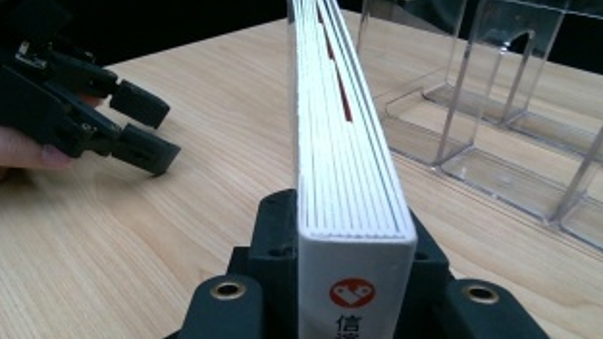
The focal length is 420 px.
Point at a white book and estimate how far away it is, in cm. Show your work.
Location: (355, 222)
Endpoints: (296, 214), (406, 211)
Size in the image = √((406 − 296)² + (214 − 211)²) = 110 px
Actual size ≈ 1.7 cm
Distance = focal length × actual size ÷ size in the image = 420 × 1.7 ÷ 110 = 6.5 cm
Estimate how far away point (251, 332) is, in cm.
6.2
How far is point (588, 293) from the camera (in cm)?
21.0
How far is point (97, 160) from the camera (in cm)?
30.7
